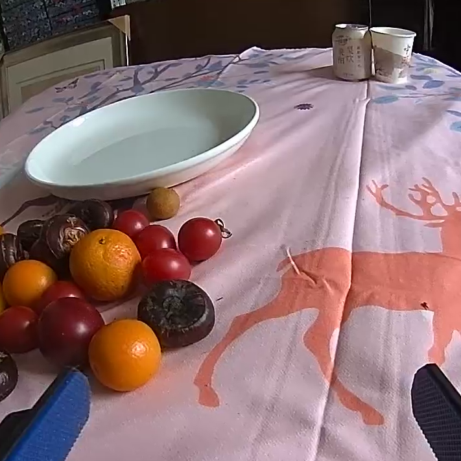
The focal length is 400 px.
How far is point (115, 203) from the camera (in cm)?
34.6
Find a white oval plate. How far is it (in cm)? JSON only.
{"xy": [142, 142], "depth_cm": 43.8}
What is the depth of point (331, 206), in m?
0.31
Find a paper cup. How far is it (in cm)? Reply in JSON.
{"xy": [393, 54], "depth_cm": 52.9}
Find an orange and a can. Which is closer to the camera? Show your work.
Orange: at (124, 354), depth ≈ 18.0 cm
Can: at (351, 51), depth ≈ 55.5 cm
Depths: 18.0 < 55.5
Closer: orange
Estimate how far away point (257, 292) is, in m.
0.24
